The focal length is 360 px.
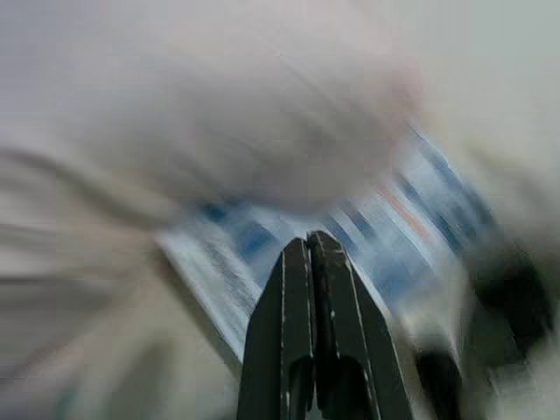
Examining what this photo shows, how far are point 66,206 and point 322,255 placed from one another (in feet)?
0.323

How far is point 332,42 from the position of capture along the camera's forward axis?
6.06 inches

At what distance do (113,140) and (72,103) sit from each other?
0.68 inches

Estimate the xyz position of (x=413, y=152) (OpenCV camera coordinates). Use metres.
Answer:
(0.090, -0.040, 0.244)

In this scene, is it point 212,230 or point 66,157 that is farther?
point 212,230

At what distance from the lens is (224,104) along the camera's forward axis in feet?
0.479

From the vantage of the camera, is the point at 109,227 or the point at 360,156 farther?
the point at 360,156

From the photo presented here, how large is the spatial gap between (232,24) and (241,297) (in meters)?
0.141

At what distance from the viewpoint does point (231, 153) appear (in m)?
0.161

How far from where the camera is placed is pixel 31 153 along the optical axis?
0.119 m

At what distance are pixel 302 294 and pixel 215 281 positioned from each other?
0.141 metres

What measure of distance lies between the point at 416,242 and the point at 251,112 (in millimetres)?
147

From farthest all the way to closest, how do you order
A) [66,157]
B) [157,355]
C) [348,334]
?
[157,355], [66,157], [348,334]

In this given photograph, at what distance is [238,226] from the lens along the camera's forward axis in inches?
8.65

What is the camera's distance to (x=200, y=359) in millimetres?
206

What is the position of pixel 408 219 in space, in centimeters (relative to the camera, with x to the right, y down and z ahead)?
(8.2, 0.5, 23.3)

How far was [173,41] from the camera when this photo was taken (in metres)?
0.131

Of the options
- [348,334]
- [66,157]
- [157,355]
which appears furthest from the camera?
[157,355]

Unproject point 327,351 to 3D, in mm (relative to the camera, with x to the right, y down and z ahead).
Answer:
(9, 27, 70)

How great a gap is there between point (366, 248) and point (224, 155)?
0.115 meters

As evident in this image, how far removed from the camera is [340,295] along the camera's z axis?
0.077 meters

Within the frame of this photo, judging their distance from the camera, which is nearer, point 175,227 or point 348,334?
point 348,334

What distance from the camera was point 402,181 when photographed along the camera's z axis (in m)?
0.236
